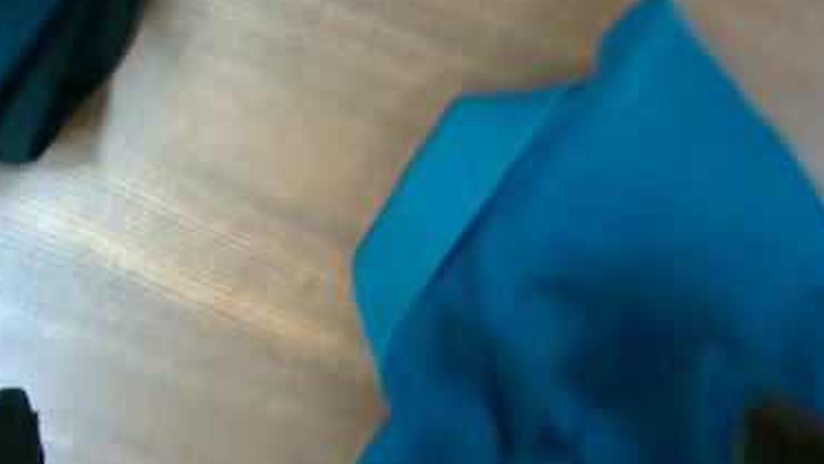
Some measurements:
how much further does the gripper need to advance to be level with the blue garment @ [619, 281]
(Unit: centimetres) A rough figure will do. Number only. 18
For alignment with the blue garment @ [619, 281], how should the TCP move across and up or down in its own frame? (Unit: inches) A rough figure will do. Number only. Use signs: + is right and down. [4, 4]
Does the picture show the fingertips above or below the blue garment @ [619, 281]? below
